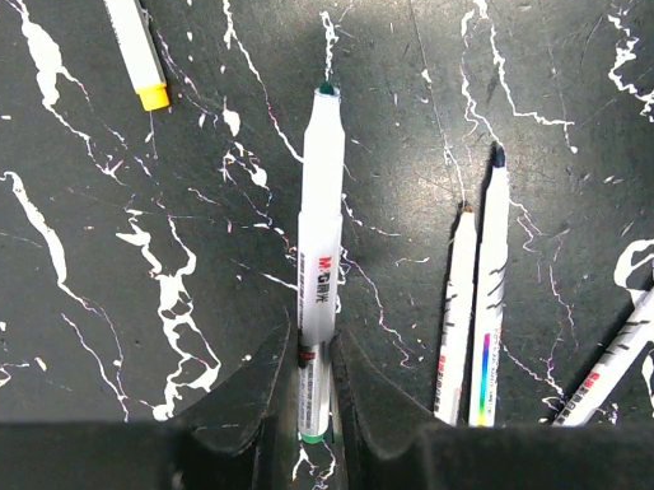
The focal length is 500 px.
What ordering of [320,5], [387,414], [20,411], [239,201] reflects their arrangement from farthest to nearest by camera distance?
[20,411] → [239,201] → [320,5] → [387,414]

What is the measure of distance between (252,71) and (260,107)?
12mm

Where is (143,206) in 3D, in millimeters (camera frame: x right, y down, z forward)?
(-72, -15, 194)

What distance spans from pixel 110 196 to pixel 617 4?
18.8 cm

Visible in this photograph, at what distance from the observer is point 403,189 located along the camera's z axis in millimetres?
187

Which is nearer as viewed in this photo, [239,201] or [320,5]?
[320,5]

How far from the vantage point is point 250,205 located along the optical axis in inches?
7.57

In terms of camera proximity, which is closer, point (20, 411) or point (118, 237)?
point (118, 237)

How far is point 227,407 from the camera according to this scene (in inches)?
3.24

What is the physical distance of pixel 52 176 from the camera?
0.629 ft

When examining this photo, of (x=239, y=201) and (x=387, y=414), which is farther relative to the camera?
(x=239, y=201)

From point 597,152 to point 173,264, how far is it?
165 mm

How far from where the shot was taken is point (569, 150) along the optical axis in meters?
0.178

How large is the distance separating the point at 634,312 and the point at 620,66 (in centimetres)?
9.4

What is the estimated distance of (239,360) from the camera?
21.9cm

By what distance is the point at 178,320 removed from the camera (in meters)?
0.213

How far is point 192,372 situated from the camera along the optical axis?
0.223 meters

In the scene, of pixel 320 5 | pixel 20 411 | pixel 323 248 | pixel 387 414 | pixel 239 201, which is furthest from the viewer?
pixel 20 411

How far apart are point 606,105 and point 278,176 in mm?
116

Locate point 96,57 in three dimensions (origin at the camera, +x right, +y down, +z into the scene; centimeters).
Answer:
(-8.0, -6.5, 17.5)

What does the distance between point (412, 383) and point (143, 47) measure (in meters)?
0.169

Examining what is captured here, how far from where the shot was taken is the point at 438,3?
0.164m

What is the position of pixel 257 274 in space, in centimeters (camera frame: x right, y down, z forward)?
(-2.8, 1.2, 20.3)
